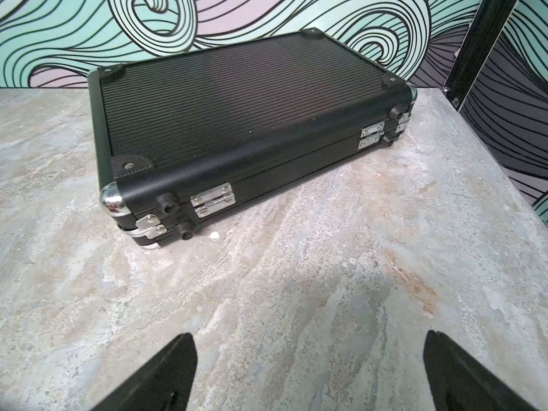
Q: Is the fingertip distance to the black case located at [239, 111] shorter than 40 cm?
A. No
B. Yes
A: B. Yes
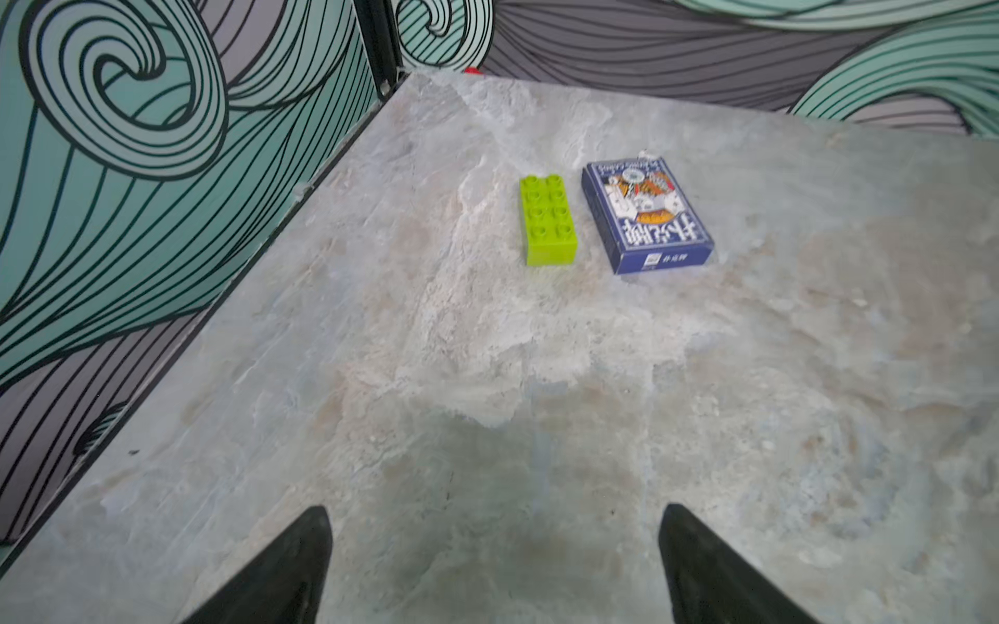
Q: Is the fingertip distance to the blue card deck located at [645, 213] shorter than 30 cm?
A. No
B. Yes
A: B. Yes
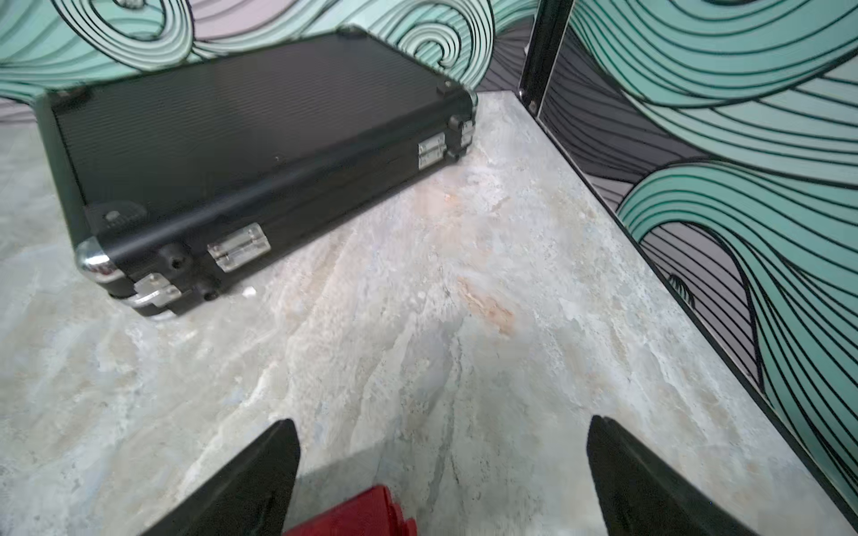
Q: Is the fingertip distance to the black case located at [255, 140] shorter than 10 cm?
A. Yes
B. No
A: B. No
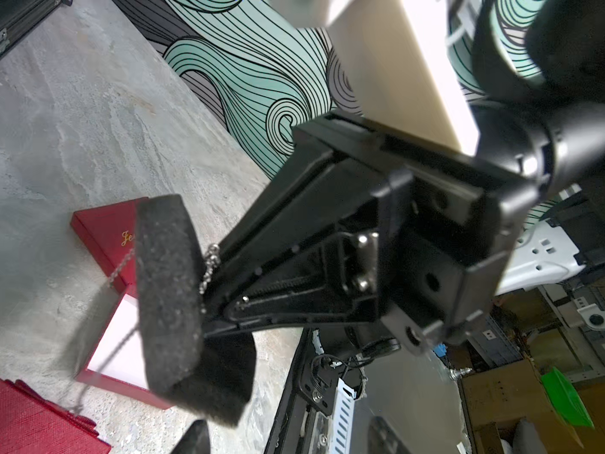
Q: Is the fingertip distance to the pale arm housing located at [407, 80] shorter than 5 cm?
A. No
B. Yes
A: A. No
